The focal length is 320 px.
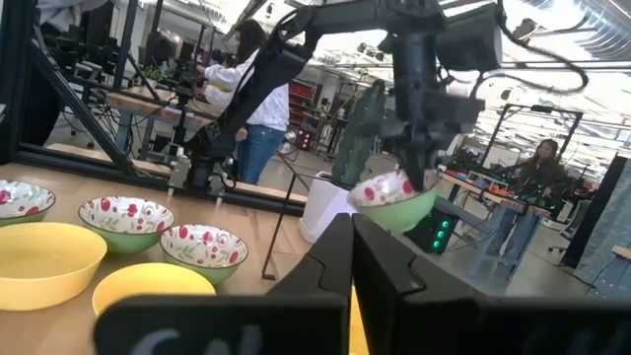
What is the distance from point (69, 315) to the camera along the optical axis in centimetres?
33.0

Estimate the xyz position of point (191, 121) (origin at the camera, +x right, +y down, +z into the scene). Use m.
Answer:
(-0.656, -0.277, 1.691)

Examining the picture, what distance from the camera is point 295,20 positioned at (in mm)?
545

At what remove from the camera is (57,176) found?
60.7 centimetres

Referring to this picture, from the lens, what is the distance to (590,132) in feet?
12.835

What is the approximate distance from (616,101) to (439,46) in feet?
15.907

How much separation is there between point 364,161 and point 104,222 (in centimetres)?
46.0

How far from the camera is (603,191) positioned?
11.033 feet

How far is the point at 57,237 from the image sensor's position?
397 mm

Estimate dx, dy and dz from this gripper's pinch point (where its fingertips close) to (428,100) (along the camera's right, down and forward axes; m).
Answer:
(0.139, -0.115, 0.308)

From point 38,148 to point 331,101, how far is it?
12.933 ft

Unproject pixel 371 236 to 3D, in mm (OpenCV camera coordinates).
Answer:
(15, 16, 83)

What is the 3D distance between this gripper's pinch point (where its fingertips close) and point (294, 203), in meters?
0.732

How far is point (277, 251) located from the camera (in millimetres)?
593

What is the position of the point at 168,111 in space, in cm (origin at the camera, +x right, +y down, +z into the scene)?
(-77.6, -32.6, 167.5)

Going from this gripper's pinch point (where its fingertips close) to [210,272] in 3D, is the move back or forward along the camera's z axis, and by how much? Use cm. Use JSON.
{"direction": "forward", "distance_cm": 30.3}

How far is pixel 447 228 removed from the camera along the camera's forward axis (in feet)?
9.902

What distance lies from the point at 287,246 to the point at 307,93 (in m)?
3.952

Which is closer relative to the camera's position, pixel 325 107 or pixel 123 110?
pixel 123 110

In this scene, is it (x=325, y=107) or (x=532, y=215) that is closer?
(x=532, y=215)

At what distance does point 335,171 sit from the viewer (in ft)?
2.187

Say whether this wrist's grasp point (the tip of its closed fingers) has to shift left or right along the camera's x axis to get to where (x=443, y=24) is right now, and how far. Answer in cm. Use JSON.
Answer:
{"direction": "right", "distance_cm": 15.4}

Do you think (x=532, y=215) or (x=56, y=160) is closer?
(x=56, y=160)

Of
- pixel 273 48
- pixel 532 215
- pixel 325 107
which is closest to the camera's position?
pixel 273 48

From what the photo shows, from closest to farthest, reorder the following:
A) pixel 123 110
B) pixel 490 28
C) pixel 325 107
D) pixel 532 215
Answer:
1. pixel 490 28
2. pixel 123 110
3. pixel 532 215
4. pixel 325 107

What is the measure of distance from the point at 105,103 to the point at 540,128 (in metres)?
4.443

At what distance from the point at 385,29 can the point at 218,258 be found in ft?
1.378
